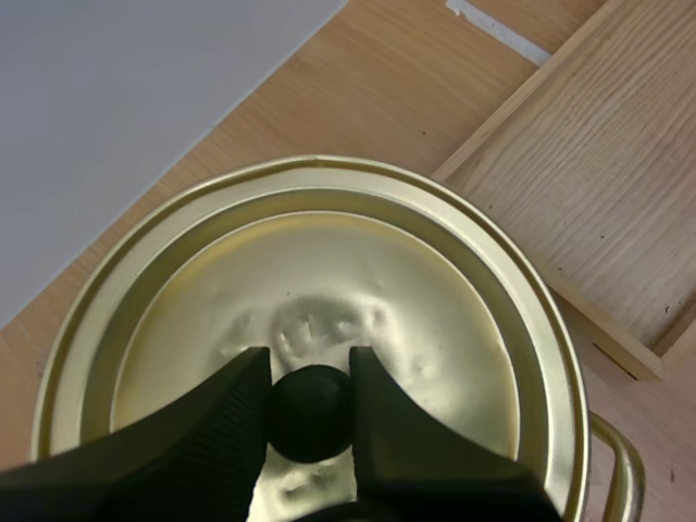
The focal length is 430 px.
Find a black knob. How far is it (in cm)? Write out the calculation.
Position in the image: (310, 418)
Endpoints: (309, 365), (309, 462)
Size in pixels = 462 − 365 = 97 px
True size ≈ 2.6 cm
Depth = focal length × true size / size in pixels = 430 × 2.6 / 97 = 11.5 cm
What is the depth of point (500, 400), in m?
0.138
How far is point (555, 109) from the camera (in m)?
0.266
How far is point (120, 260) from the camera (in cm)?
14.0
